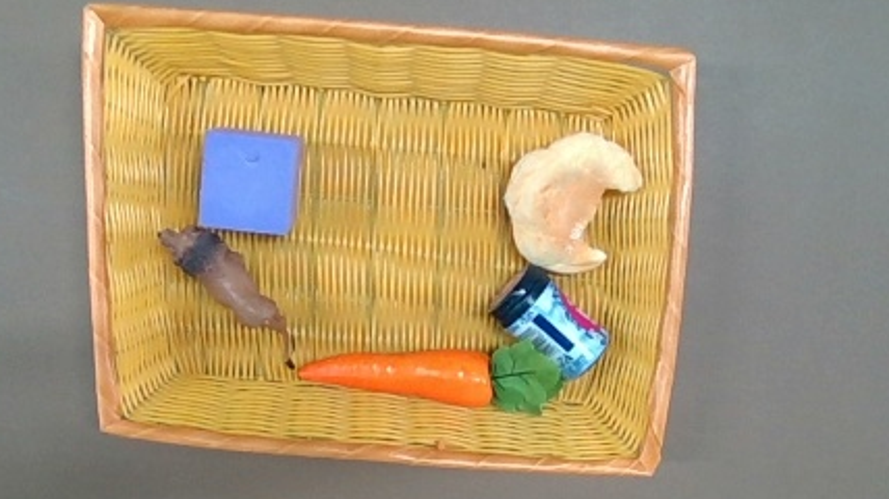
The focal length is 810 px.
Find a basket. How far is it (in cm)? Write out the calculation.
Pixel: (416, 117)
Edge pixels: (87, 220), (684, 265)
Apparent size = √((684 - 87)² + (265 - 220)²) = 599 px
True size ≈ 39.7 cm
Depth = focal length · true size / apparent size = 810 · 39.7 / 599 = 53.7 cm
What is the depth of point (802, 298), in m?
0.600
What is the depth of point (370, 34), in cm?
50.4
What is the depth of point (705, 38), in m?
0.571
